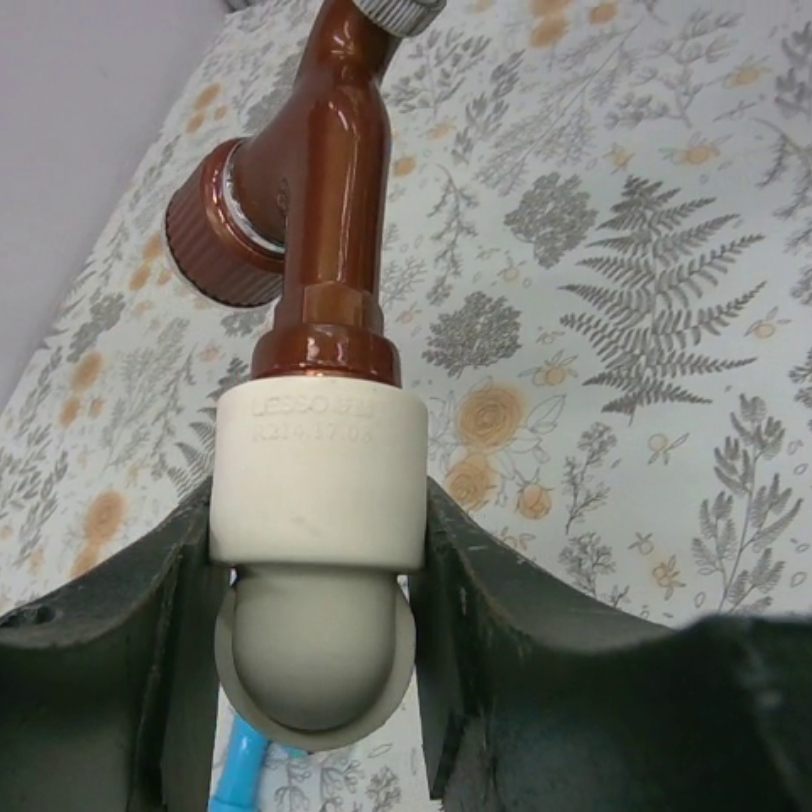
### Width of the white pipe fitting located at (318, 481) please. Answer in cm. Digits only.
3.2

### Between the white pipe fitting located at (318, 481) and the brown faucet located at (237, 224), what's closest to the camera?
white pipe fitting

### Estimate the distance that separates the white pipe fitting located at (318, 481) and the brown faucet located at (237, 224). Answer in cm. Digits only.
8.3

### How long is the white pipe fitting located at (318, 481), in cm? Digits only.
6.1

